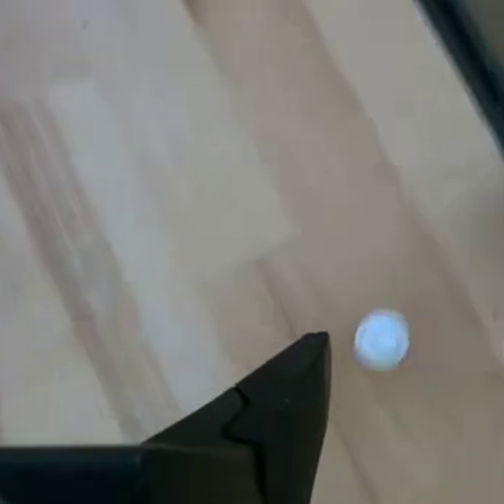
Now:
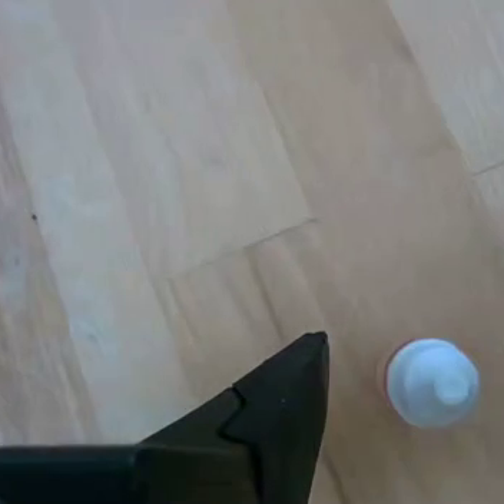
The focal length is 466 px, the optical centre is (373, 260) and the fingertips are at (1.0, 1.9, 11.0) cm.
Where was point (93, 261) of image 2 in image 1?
[152, 275]
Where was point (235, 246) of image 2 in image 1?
[246, 257]
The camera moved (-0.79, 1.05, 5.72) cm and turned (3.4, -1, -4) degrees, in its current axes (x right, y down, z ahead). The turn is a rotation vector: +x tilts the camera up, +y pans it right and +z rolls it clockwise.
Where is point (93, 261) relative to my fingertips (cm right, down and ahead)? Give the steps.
Same point in image 1: (152, 275)
Lens distortion: small
Corrected for the turn = (152, 275) rotated by (-3.4, 1, 4) degrees = (160, 287)
Shift in x = 160 - 93 = 67 px
Pixels from centre = 160 - 373 = -213 px
Depth = (focal length * move right - pixels from centre * move ahead) / shift = (466 * (-0.79) - (-213) * 5.72) / 67 = (-368.14 - (-1218.36)) / 67 = 850.22 / 67 = 12.7 cm
Right of the camera = (x - centre x) * depth / focal length = (93 - 373) * 12.7 / 466 = -7.6 cm
Down from the camera = (y - centre y) * depth / focal length = (261 - 260) * 12.7 / 466 = 0.0 cm
Offset = (right, down, depth) - fingertips = (-7.6, 0.0, 12.7) - (1.0, 1.9, 11.0) = (-8.6, -1.9, 1.7) cm
Between the fingers? no
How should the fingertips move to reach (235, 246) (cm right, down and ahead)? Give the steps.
Same point in image 1: (246, 257)
Lens distortion: small
Corrected for the turn = (246, 257) rotated by (-3.4, 1, 4) degrees = (254, 276)
Shift in y = 276 - 246 = 30 px
Pixels from centre = 276 - 260 = 16 px
Depth = (focal length * move down - pixels from centre * move ahead) / shift = (466 * 1.05 - 16 * 5.72) / 30 = (489.3 - 91.52) / 30 = 397.78 / 30 = 13.3 cm
Right of the camera = (x - centre x) * depth / focal length = (235 - 373) * 13.3 / 466 = -3.9 cm
Down from the camera = (y - centre y) * depth / focal length = (246 - 260) * 13.3 / 466 = -0.4 cm
Offset = (right, down, depth) - fingertips = (-3.9, -0.4, 13.3) - (1.0, 1.9, 11.0) = (-4.9, -2.3, 2.3) cm
Between the fingers? no
